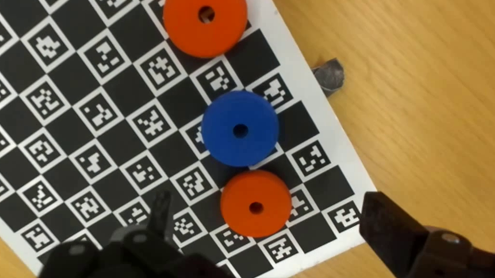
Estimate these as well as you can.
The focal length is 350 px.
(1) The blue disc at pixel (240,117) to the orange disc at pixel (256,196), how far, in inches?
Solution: 1.7 in
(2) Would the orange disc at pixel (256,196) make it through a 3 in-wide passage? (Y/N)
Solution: Y
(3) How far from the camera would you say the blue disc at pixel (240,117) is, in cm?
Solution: 16.8 cm
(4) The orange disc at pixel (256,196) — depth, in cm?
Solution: 18.0 cm
